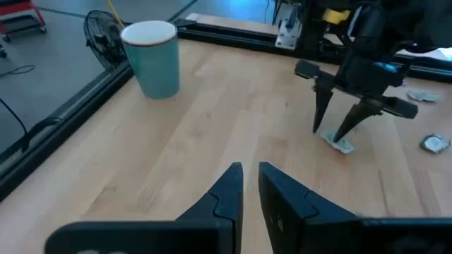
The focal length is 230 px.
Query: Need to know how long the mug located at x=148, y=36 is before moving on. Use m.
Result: I make the mug located at x=148, y=36 about 0.134 m.
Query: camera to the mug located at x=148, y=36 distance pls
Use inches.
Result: Roughly 14.5 in from the viewpoint.
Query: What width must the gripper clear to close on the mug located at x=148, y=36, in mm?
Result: The mug located at x=148, y=36: about 82 mm.
